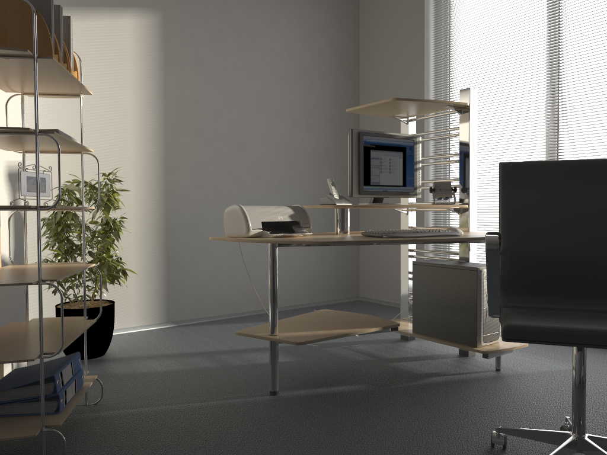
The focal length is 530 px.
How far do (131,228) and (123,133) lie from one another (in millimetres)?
674

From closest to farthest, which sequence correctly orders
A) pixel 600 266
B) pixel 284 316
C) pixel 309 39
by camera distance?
1. pixel 600 266
2. pixel 284 316
3. pixel 309 39

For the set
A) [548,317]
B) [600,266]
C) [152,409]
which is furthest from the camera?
[152,409]

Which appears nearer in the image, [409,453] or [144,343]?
[409,453]

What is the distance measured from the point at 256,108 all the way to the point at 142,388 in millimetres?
2561

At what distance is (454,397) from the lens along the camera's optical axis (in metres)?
2.41

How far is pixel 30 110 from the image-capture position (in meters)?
3.37

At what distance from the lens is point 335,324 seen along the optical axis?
268cm

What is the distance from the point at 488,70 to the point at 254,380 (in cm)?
290

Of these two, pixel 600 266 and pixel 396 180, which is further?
pixel 396 180

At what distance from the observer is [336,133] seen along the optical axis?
16.0 feet

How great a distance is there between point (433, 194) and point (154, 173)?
2026 mm

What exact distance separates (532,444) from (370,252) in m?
3.08

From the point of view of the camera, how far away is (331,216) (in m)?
4.86

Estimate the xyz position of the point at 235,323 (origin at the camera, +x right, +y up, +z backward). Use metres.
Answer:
(-0.52, -0.74, -4.04)

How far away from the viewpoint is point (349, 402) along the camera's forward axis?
2.35 meters

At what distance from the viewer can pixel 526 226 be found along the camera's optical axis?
1.94 m

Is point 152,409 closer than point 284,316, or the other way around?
point 152,409

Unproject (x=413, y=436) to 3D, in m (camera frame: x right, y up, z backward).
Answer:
(0.42, -0.79, -2.00)

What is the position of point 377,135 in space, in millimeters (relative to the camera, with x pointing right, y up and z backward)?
(414, 514, -2952)

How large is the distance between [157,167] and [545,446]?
3.03 m

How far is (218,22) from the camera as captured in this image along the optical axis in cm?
414

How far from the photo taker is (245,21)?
14.0 ft
